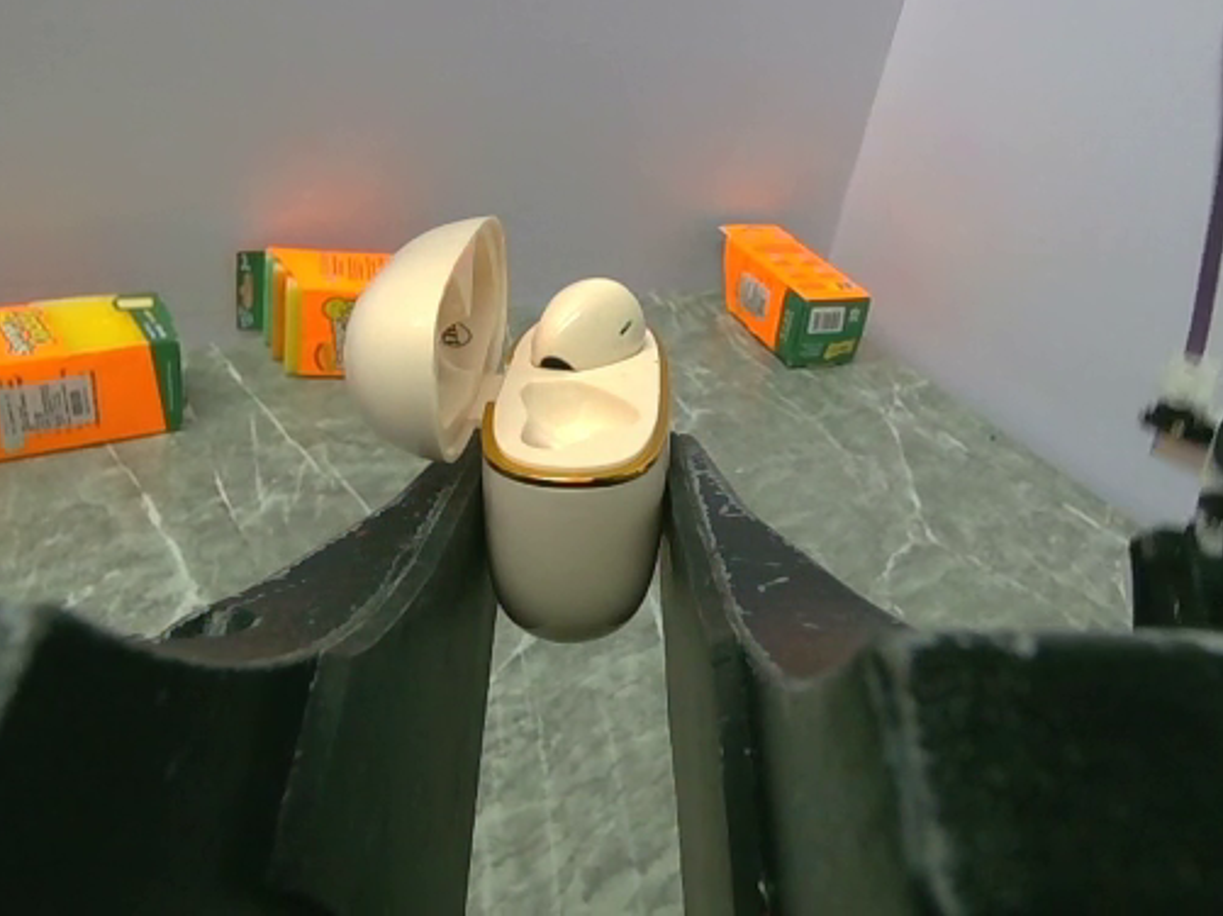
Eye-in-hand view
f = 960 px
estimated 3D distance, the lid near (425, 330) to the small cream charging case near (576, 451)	2.2 cm
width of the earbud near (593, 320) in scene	1.5 cm
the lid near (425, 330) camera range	10.8 cm
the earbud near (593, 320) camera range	13.4 cm
